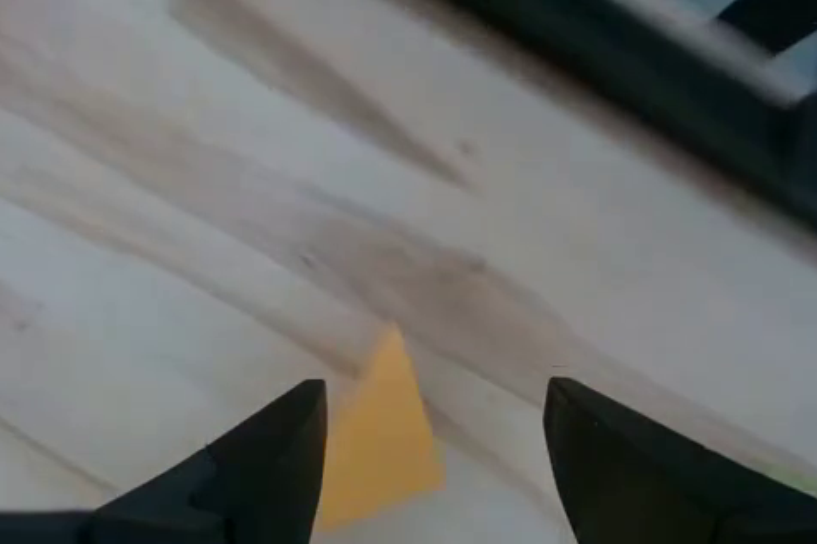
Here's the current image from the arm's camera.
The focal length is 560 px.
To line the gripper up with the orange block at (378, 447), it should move 1.3 centimetres to the left and 3.8 centimetres down.
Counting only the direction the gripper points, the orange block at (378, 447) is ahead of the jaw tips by 4.1 centimetres.
